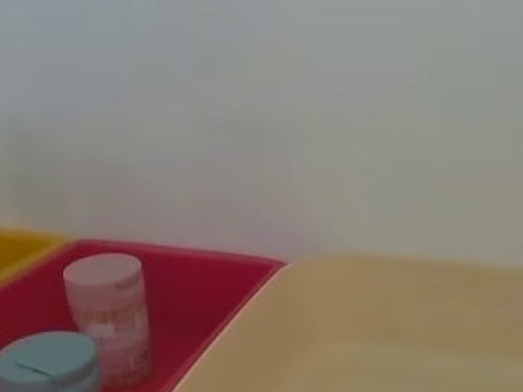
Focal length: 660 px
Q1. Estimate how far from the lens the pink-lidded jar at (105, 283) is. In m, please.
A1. 0.404

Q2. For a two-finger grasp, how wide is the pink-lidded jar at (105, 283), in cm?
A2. 4.4

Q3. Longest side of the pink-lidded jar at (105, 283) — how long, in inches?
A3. 3.4

